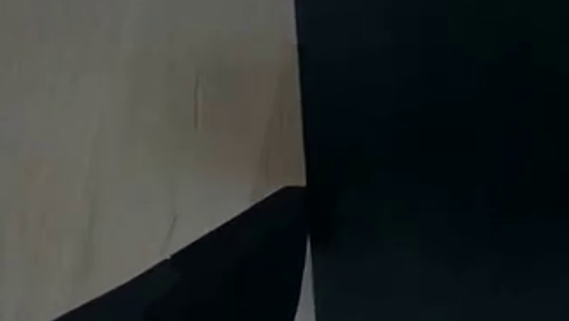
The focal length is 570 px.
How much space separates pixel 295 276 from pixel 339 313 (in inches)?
0.74

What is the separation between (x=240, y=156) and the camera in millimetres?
160

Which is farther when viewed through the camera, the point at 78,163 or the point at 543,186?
the point at 78,163

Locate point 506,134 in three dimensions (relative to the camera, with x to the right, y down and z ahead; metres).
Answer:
(0.038, -0.004, 0.093)

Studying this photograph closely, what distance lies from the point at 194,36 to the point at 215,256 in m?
0.088

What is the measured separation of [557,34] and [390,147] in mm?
35

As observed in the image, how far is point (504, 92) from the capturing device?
0.300 ft

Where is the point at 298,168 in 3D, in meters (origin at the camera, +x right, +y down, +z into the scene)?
(0.005, 0.002, 0.158)

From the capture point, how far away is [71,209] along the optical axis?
17.0 centimetres

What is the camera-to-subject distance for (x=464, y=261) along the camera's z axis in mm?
101

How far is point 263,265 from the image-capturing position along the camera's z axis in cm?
8.3

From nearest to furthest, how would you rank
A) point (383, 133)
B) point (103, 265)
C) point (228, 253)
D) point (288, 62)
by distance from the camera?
point (228, 253)
point (383, 133)
point (288, 62)
point (103, 265)

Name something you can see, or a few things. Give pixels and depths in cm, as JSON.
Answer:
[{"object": "strip", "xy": [434, 55], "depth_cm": 9.4}]

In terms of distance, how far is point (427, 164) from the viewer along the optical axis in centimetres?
9.9

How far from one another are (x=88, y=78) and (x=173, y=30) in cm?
2.6

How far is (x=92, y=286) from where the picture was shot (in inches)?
6.91

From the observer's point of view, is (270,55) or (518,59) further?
(270,55)

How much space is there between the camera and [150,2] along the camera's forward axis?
0.152m
